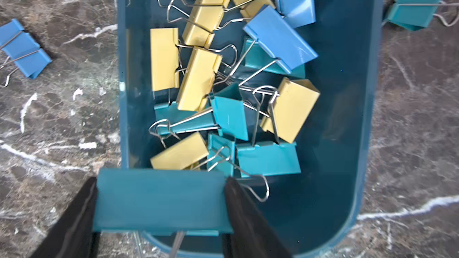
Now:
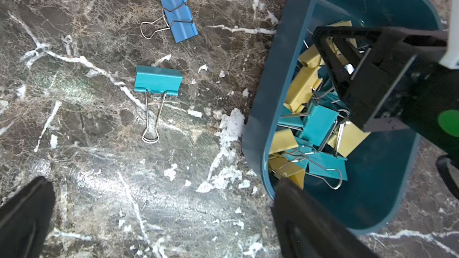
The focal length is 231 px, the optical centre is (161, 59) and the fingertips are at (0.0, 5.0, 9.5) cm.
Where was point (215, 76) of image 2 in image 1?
[95, 96]
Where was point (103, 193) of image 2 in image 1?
[28, 249]
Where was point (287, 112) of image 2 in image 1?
[185, 114]
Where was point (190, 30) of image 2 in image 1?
[40, 59]
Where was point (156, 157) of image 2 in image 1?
[65, 202]
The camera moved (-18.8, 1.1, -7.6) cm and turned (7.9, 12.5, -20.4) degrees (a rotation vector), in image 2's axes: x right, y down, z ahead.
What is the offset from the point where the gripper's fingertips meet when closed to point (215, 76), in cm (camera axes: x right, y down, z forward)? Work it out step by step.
Same point in image 1: (95, 96)
Lens distortion: small
With the camera's turn undone = (95, 96) rotated by (-7.9, -12.5, 20.4) degrees = (18, 96)
Parallax in x = 18 − 215 = -197 px
Pixels from centre = 18 − 161 = -143 px
Depth = (focal length × move right − pixels from centre × move ahead) / parallax = (231 × (-18.8) − (-143) × (-7.6)) / (-197) = (-4342.8 − 1086.8) / (-197) = -5429.6 / (-197) = 27.6 cm
Right of the camera = (x − centre x) × depth / focal length = (215 − 161) × 27.6 / 231 = 6.5 cm
Down from the camera = (y − centre y) × depth / focal length = (76 − 59) × 27.6 / 231 = 2.0 cm
Offset = (right, down, depth) − fingertips = (6.5, 2.0, 27.6) − (0.0, 5.0, 9.5) = (6.5, -3.0, 18.1) cm
If I closed now, would that point be between the fingertips? no
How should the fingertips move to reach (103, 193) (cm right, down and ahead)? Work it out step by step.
Same point in image 1: (28, 249)
Lens distortion: small
With the camera's turn undone = (28, 249) rotated by (-7.9, -12.5, 20.4) degrees = (-171, 269)
Parallax in x = -171 − 103 = -274 px
Pixels from centre = -171 − 161 = -332 px
Depth = (focal length × move right − pixels from centre × move ahead) / parallax = (231 × (-18.8) − (-332) × (-7.6)) / (-274) = (-4342.8 − 2523.2) / (-274) = -6866 / (-274) = 25.1 cm
Right of the camera ≈ -6.3 cm
Down from the camera ≈ 13.8 cm
Offset = (right, down, depth) − fingertips = (-6.3, 13.8, 25.1) − (0.0, 5.0, 9.5) = (-6.3, 8.8, 15.6) cm
If I closed now, would that point be between the fingertips? no
